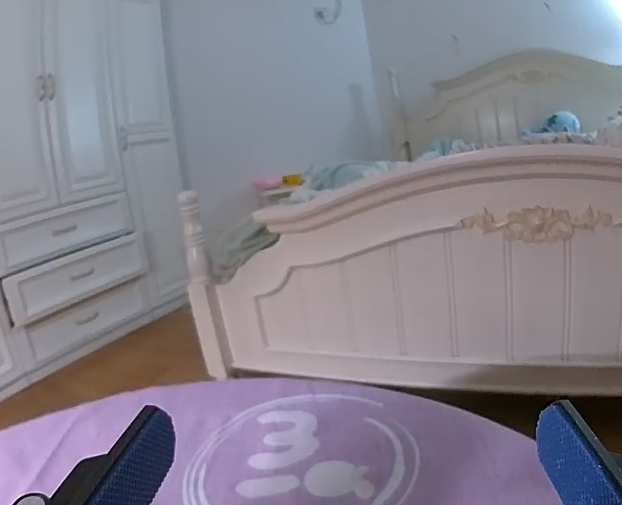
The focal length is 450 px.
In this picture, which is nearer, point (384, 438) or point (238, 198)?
point (384, 438)

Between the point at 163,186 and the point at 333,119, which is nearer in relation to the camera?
the point at 163,186

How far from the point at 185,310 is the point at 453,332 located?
1944 millimetres

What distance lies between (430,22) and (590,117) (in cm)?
125.0

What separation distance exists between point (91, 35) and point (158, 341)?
70.37 inches

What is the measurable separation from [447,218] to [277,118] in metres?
2.263

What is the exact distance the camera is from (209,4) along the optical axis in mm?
2727

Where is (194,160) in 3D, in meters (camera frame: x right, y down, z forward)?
(-0.779, -0.615, 2.902)

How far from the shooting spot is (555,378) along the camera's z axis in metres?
0.920

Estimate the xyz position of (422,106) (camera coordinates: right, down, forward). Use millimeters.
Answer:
(755, -1025, 2963)

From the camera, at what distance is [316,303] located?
47.02 inches

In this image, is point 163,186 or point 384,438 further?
point 163,186

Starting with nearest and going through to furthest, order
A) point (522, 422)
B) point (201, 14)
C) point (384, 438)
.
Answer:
point (384, 438) < point (522, 422) < point (201, 14)

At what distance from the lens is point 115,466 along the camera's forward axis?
8.2 centimetres

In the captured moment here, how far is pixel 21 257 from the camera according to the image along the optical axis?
6.208 ft

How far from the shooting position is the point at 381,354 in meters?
1.142

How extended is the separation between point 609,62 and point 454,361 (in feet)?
8.033

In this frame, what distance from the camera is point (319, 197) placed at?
105.8 centimetres

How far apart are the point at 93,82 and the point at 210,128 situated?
2.888ft

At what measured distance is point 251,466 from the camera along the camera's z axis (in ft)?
0.895

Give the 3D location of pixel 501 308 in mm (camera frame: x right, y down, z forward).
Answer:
(429, 123, 952)

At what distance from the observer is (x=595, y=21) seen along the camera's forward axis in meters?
2.208

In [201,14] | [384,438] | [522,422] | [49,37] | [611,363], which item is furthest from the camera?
[201,14]
